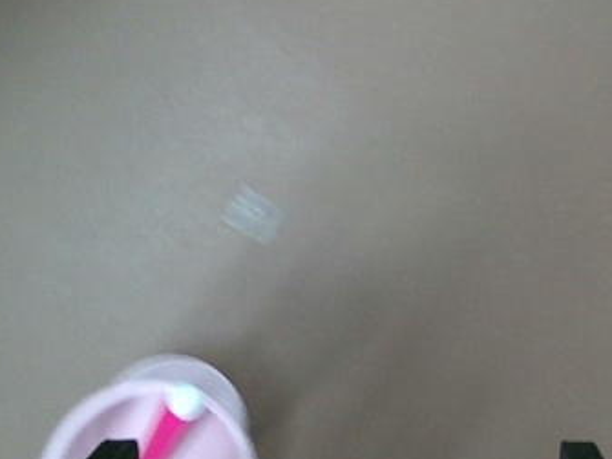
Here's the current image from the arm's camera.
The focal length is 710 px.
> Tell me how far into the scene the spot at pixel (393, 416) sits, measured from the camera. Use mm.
That's 436 millimeters.
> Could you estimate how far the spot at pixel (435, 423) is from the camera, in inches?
That's 17.3 inches.
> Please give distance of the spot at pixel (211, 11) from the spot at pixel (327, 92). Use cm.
Somewhere around 8.6 centimeters.
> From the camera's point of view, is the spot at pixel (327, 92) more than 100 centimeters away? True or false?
False.
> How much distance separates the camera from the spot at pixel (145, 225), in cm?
42.9 centimeters.
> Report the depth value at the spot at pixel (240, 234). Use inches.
Somewhere near 17.0 inches.
